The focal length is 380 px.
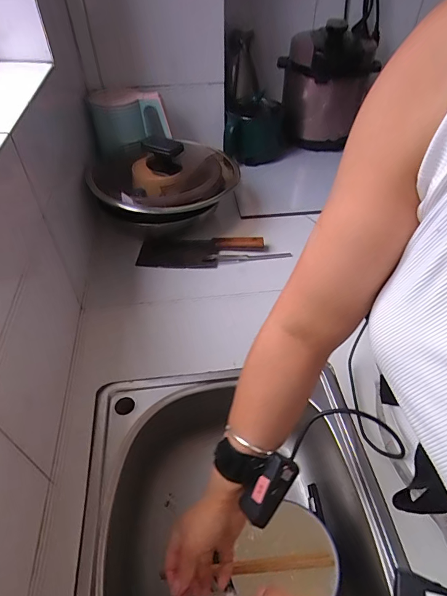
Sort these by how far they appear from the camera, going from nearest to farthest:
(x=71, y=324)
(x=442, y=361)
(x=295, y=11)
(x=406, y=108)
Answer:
(x=406, y=108) < (x=442, y=361) < (x=71, y=324) < (x=295, y=11)

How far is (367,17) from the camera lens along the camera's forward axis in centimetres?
104.8

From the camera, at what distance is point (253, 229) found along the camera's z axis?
90.4 centimetres

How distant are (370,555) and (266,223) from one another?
2.236 feet

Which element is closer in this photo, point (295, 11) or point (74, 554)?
point (74, 554)

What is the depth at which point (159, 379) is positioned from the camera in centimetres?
62.7

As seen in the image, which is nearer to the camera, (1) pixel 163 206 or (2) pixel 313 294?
(2) pixel 313 294

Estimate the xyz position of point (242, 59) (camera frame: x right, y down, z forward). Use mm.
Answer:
(53, -659, 1046)

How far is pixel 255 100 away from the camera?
1.02 meters

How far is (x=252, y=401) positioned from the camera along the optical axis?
1.306ft

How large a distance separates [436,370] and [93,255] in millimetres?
730

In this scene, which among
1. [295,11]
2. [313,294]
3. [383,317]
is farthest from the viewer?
[295,11]

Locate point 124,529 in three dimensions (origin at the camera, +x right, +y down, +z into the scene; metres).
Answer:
(-0.160, 0.374, 0.604)

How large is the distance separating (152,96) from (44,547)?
0.92 meters

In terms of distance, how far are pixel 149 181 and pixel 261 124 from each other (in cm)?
41.0

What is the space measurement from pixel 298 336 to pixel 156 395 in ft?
1.03

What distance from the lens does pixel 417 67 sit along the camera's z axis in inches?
8.81

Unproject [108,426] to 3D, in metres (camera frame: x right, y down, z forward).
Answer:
(-0.177, 0.198, 0.575)

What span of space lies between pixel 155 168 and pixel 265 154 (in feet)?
1.27

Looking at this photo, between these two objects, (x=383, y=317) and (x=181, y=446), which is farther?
(x=181, y=446)

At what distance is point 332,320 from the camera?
1.191 feet

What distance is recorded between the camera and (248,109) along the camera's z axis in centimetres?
99.9

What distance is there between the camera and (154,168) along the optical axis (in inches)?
34.00
